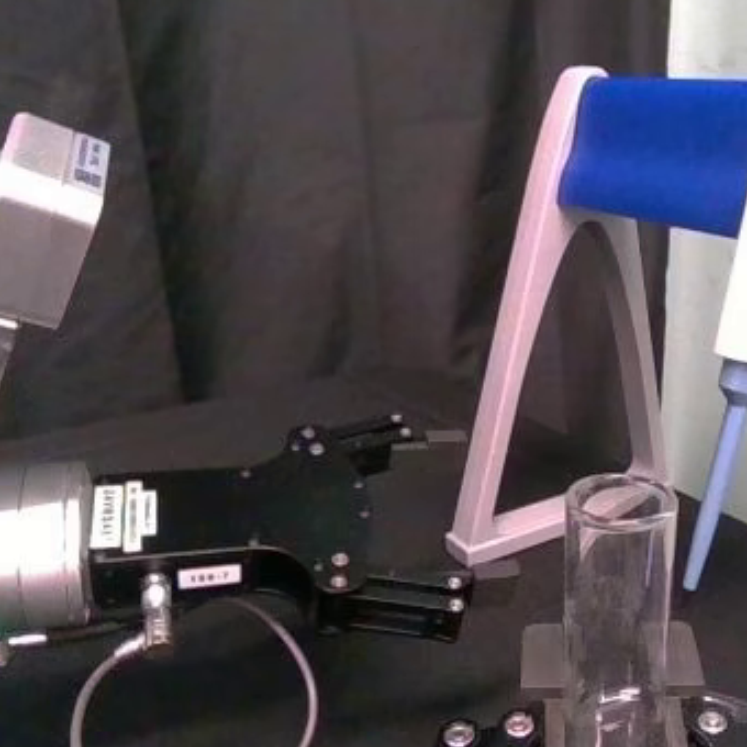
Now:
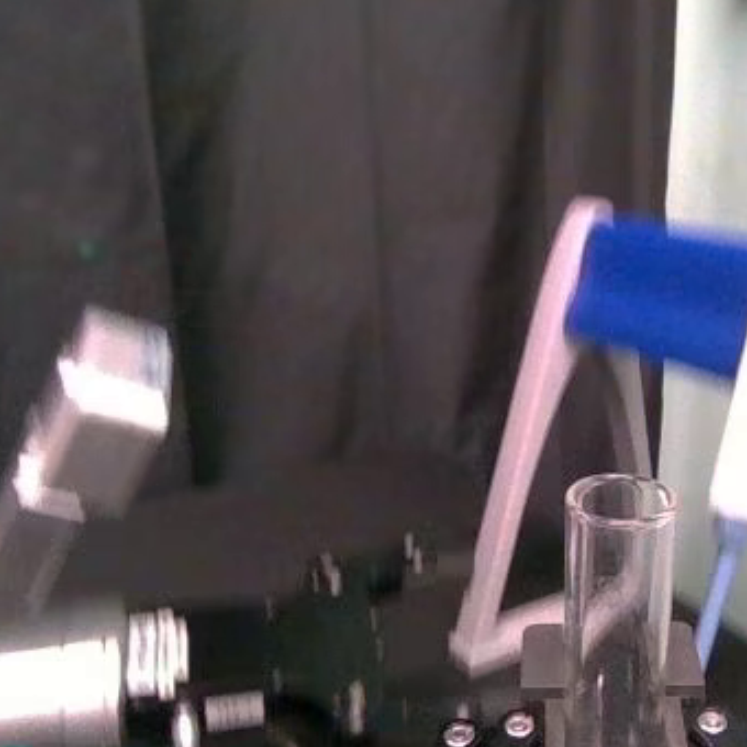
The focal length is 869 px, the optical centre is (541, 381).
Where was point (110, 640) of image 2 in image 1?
[72, 502]
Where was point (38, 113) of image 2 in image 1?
out of view
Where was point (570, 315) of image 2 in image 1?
[564, 180]
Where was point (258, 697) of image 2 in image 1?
[235, 568]
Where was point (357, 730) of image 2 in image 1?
[341, 596]
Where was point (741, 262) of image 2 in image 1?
[746, 108]
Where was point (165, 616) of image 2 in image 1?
[134, 487]
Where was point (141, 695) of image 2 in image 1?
[107, 562]
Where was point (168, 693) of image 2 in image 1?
[136, 560]
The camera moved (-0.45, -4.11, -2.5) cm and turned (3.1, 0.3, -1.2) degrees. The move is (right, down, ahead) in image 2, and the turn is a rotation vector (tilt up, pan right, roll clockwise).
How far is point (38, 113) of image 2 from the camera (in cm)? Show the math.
In image 1: out of view, so can't triangulate
Depth by eye ~ 58.9 cm
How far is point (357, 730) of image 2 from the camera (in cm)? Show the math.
In image 1: (341, 596)
Lens distortion: small
With the camera's turn undone = (341, 596) rotated by (-3.1, -0.3, 1.2) degrees = (328, 643)
Parallax in y = 643 - 730 = -87 px
Pixels from centre = 643 - 381 = 262 px
Depth = (focal length * move down - pixels from centre * move ahead) / parallax = (869 * (-4.11) - 262 * (-2.5)) / (-87) = (-3571.59 - (-655)) / (-87) = -2916.59 / (-87) = 33.5 cm
